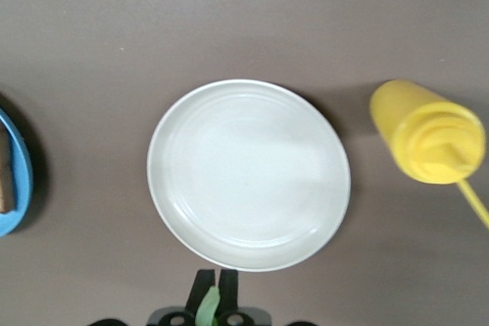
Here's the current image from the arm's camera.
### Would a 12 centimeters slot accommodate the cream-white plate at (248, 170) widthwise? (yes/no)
No.

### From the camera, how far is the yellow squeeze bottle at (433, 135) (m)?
About 0.200 meters.

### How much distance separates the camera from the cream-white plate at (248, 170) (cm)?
About 38.3 centimeters.

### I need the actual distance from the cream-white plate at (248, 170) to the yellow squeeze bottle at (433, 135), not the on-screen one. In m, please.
About 0.208 meters.

